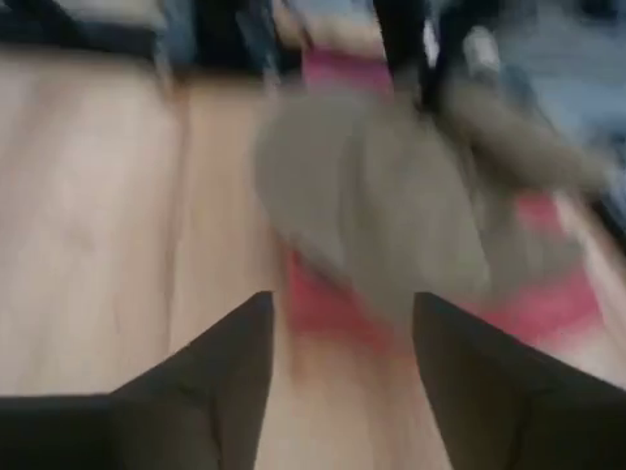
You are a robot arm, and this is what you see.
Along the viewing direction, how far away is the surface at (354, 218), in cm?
21.7cm
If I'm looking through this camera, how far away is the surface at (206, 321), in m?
0.262m
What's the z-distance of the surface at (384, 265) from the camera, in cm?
20.5cm
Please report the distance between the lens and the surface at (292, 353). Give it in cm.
26.1cm
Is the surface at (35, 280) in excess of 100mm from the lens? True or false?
true
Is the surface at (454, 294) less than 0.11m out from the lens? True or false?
false
